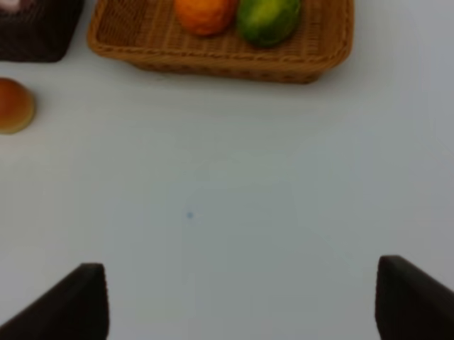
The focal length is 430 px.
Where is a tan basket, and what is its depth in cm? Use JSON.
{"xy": [220, 57], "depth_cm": 44.9}
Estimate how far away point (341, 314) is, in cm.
38.3
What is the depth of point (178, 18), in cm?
54.9
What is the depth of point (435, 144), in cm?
44.9
